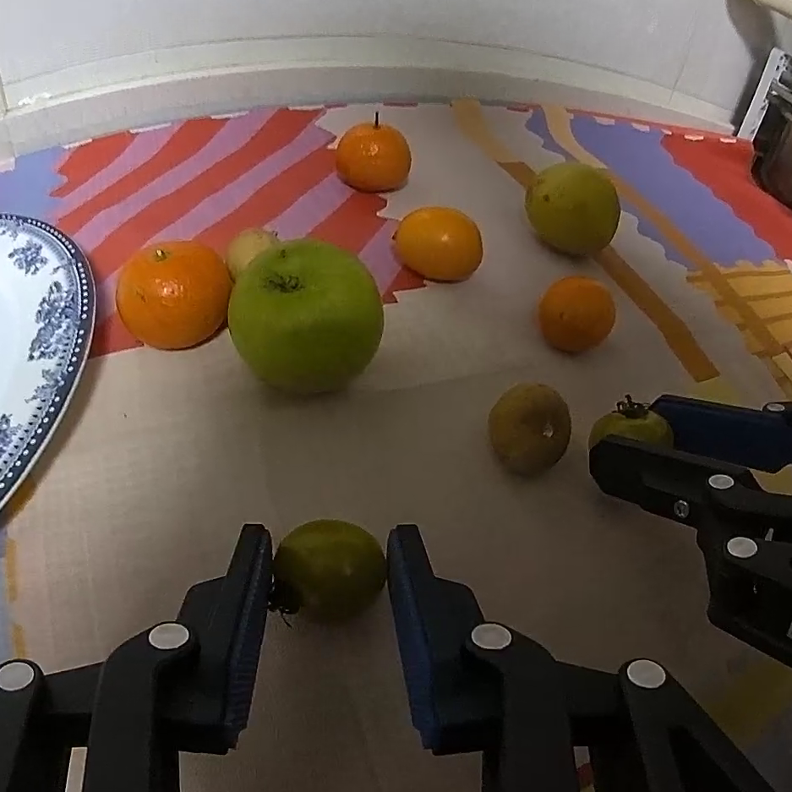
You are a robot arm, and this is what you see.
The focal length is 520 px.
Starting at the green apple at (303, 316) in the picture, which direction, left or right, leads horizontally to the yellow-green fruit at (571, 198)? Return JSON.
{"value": "right"}
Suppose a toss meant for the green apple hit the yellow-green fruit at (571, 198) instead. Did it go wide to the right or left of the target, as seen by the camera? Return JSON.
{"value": "right"}
